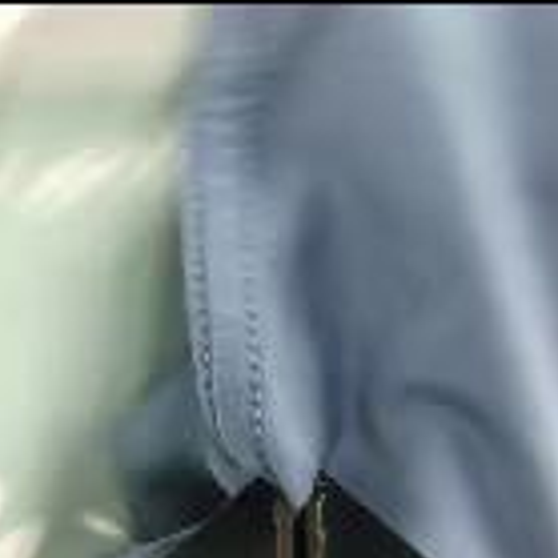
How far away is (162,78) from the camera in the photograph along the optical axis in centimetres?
21.4

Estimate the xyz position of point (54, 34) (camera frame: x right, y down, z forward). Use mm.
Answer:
(-43, -47, 192)

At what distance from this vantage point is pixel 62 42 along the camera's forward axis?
0.636ft

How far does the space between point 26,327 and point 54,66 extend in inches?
2.32

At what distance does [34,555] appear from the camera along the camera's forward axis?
9.63 inches

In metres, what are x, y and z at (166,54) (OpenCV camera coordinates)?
(-0.024, -0.048, 0.212)

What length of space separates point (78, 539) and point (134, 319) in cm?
6.3

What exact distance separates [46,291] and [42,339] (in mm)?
12

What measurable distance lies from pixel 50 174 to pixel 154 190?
0.092ft

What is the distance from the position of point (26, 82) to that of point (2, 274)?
0.137 ft

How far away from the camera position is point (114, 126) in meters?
0.211

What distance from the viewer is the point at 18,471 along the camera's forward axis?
0.233 meters

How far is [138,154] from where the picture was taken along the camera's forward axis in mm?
219

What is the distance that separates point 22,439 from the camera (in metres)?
0.230

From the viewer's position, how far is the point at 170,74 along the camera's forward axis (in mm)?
215

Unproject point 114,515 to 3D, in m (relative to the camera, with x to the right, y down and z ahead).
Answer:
(-0.044, 0.064, 0.257)

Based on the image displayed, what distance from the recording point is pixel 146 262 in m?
0.235
